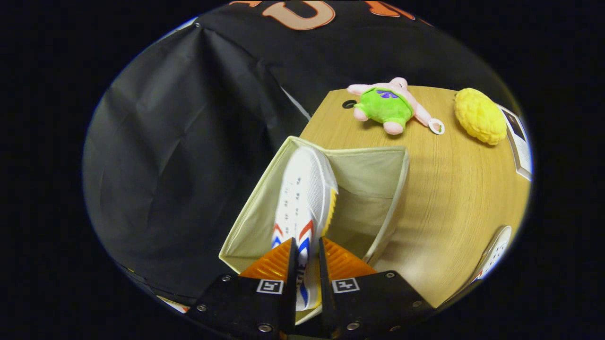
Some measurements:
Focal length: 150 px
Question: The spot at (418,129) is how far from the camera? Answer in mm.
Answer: 323mm

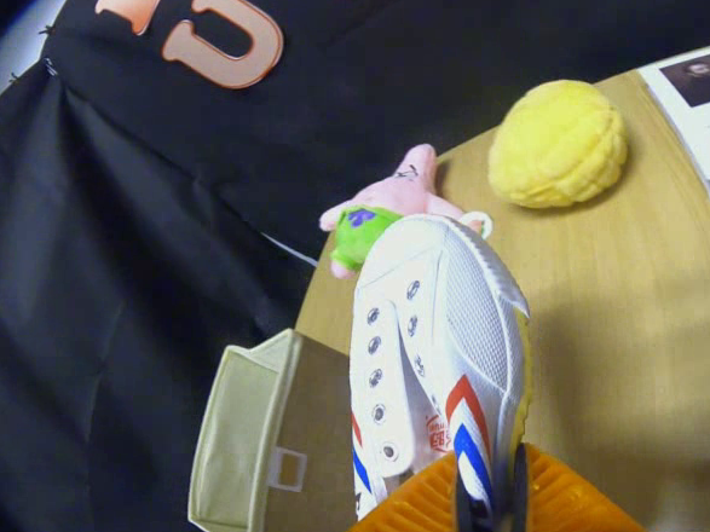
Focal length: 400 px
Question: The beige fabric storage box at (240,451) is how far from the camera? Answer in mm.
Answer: 456mm

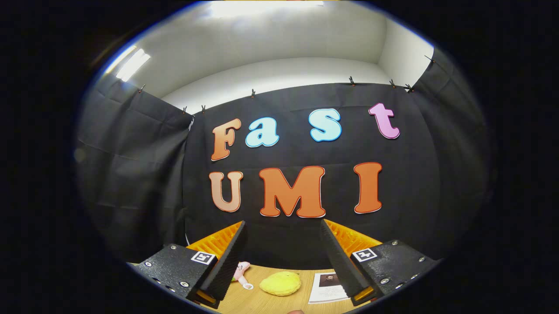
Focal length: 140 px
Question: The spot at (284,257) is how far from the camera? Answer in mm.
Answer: 675mm

